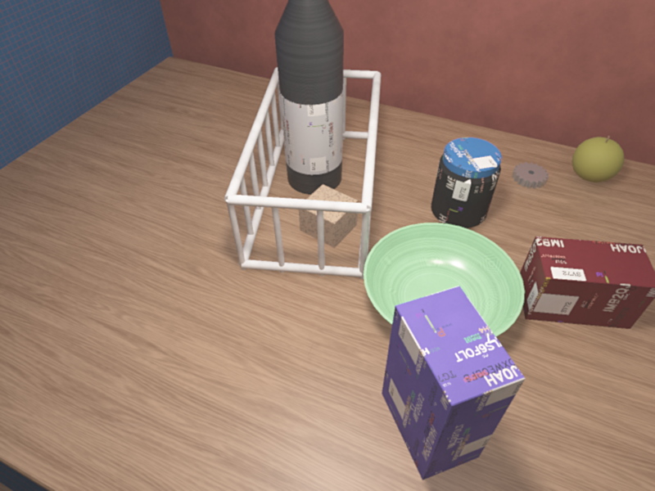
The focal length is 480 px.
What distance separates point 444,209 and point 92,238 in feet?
1.642

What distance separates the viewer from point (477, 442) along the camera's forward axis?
433 millimetres

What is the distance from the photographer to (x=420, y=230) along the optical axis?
2.094ft

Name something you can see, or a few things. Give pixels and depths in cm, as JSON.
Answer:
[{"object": "gear", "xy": [530, 175], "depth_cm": 75.6}, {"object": "box", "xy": [446, 380], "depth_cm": 35.7}]

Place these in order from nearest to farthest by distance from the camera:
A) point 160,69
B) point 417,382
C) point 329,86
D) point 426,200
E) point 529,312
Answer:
1. point 417,382
2. point 529,312
3. point 329,86
4. point 426,200
5. point 160,69

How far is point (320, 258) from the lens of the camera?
0.610m

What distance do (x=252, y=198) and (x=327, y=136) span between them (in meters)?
0.182

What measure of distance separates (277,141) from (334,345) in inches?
15.36

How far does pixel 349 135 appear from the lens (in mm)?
841

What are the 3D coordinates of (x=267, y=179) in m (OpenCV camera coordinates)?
(-0.092, -0.101, 0.735)

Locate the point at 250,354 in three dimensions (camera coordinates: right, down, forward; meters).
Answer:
(-0.089, 0.126, 0.555)

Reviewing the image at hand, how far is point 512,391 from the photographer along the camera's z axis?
0.368 m

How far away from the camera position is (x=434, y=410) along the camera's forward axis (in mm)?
380

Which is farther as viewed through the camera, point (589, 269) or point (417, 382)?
point (589, 269)

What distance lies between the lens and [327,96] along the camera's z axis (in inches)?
24.93

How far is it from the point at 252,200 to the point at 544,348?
0.377 m

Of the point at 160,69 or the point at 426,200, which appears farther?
the point at 160,69

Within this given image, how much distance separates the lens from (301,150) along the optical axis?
0.691 meters
